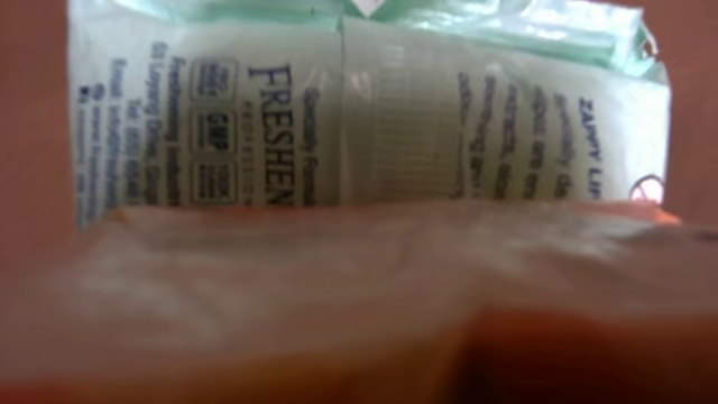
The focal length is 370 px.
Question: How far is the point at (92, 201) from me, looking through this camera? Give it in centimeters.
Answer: Roughly 8.7 centimeters

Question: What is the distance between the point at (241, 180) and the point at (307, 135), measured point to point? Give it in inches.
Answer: Roughly 0.8 inches

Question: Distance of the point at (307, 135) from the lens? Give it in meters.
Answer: Roughly 0.090 meters

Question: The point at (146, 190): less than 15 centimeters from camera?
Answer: Yes

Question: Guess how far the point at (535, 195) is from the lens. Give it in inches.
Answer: Roughly 4.0 inches

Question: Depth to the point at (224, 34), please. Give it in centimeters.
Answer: Roughly 9.1 centimeters

